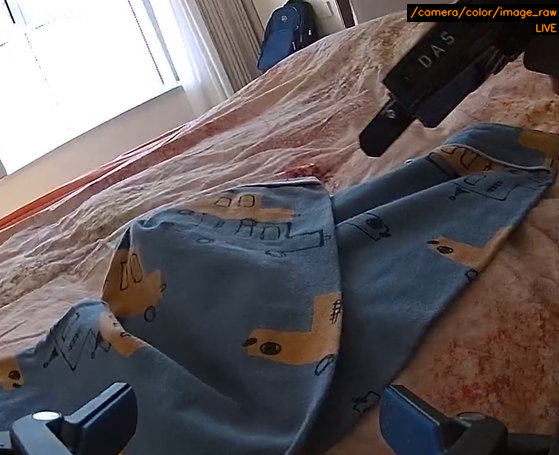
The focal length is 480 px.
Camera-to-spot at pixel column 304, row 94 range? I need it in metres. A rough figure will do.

0.68

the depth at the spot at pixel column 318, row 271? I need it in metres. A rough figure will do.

0.24

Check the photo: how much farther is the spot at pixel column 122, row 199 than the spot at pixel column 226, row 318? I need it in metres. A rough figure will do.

0.31

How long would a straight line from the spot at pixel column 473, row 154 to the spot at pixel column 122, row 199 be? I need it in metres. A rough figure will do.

0.38

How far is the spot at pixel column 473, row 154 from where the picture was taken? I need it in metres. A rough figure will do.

0.31

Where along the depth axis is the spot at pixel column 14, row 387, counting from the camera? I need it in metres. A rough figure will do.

0.23

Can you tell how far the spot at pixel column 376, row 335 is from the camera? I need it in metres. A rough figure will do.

0.20

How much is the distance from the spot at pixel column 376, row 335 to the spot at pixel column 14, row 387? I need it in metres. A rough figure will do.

0.20

